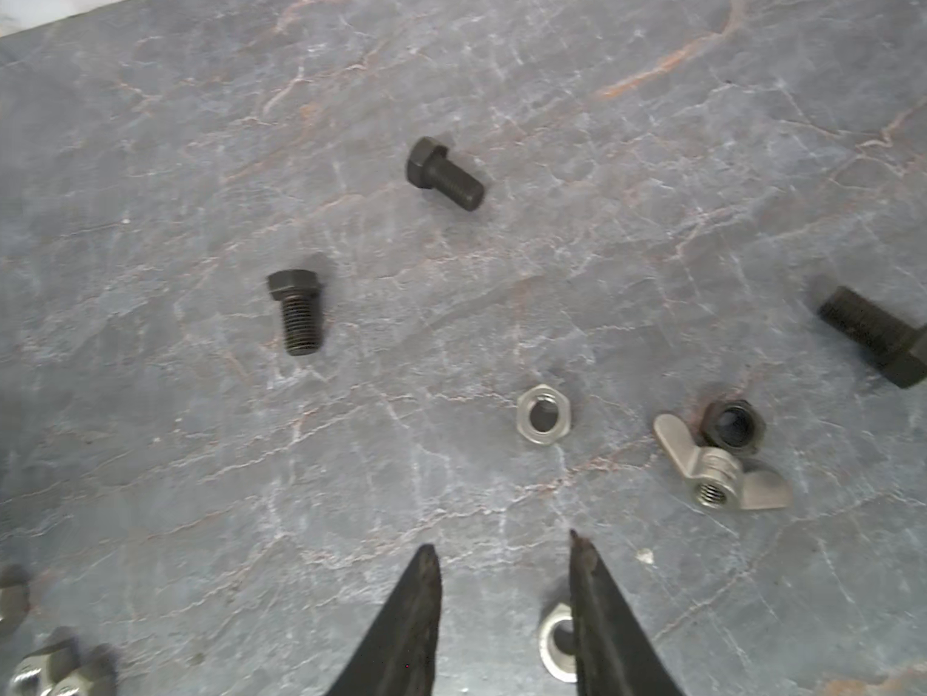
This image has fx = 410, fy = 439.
If this shot were printed on clear film and looked at from the front, would the black screw located at <432, 171> appear on the right or left of the black nut located at <731, 421>?
Answer:
left
If a curtain were drawn across the photo starting from the left edge, would the black nut located at <731, 421> be hidden before the centre is?
Answer:
no
Counting pixel rows from the top of the image, which of the black nut located at <731, 421> or the black screw located at <432, 171> has the lower row index?
Answer:
the black screw
